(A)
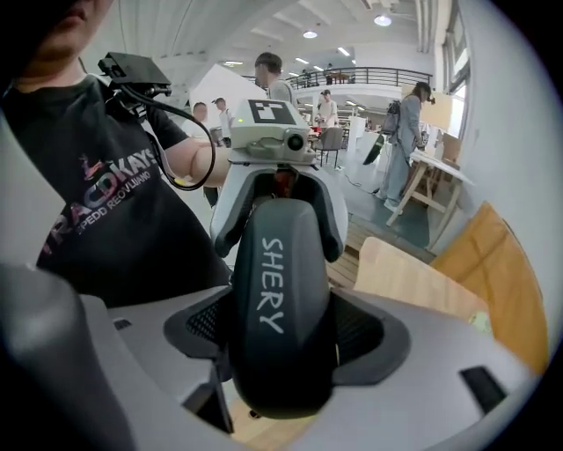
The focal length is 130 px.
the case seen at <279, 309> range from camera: 74 millimetres.
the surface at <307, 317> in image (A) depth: 75 millimetres.
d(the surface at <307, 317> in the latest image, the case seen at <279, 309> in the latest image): 20 millimetres.
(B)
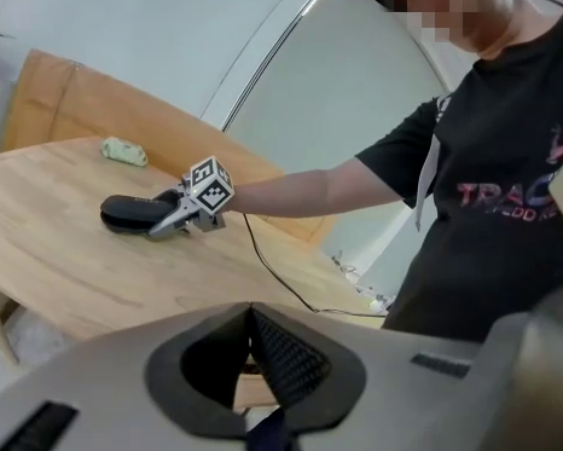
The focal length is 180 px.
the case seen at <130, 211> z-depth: 261 millimetres.
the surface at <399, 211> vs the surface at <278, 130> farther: The surface at <399, 211>.
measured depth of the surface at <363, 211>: 1364 millimetres.
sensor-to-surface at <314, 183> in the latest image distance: 373 millimetres.
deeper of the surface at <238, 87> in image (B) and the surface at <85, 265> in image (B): The surface at <238, 87> in image (B).
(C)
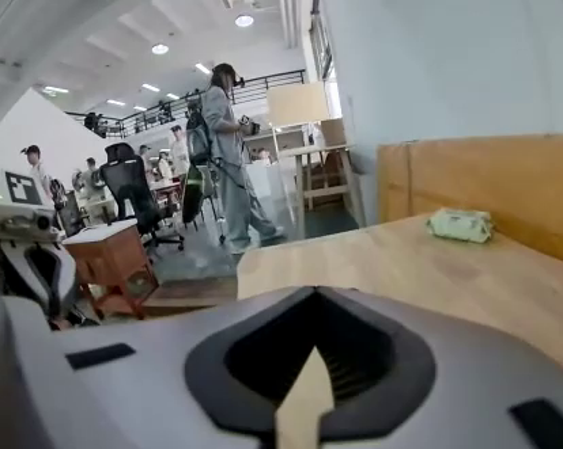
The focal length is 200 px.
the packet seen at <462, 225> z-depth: 405 millimetres.
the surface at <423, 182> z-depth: 730 millimetres.
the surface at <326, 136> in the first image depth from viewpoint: 1845 millimetres.
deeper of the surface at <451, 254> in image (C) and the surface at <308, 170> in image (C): The surface at <308, 170> in image (C).
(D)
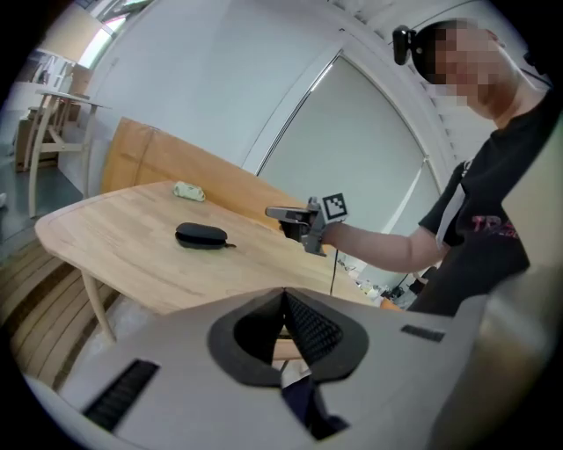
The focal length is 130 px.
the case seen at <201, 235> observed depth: 347 millimetres.
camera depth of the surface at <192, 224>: 362 millimetres.
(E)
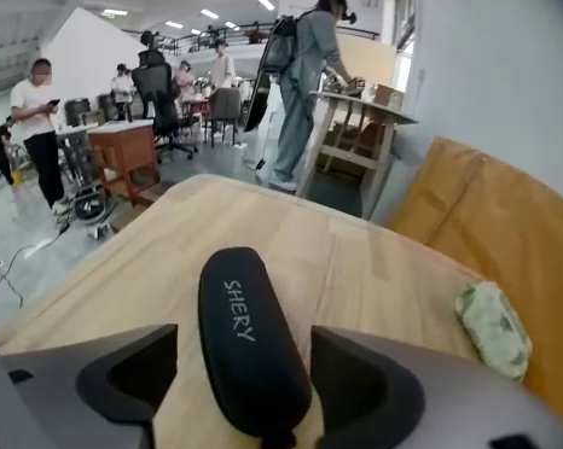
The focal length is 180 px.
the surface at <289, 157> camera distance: 1383 millimetres.
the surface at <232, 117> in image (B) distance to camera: 816 millimetres.
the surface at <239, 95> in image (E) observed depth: 1971 millimetres.
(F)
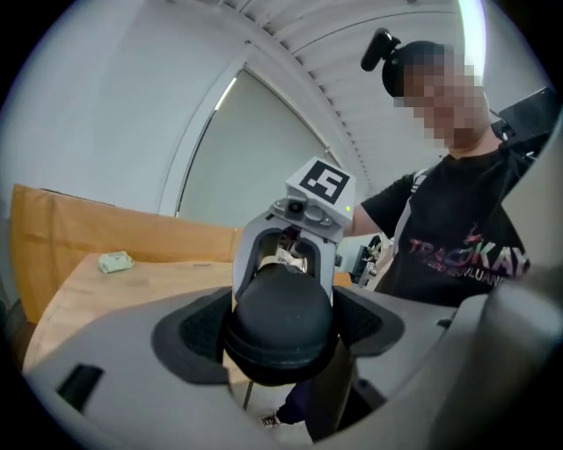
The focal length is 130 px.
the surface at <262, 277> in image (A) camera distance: 84 millimetres.
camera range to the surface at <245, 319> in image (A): 72 millimetres.
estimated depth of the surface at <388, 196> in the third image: 1098 millimetres.
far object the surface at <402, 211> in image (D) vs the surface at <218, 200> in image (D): The surface at <402, 211> in image (D).
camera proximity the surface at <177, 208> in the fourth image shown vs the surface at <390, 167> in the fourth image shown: The surface at <177, 208> in the fourth image shown.
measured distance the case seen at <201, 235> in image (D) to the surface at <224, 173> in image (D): 535 millimetres.
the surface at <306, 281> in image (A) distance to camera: 86 millimetres.
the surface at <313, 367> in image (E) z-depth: 82 millimetres.
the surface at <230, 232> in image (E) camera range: 263 millimetres.
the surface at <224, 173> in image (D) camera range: 741 millimetres.
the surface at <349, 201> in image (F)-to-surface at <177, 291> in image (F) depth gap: 294 millimetres.
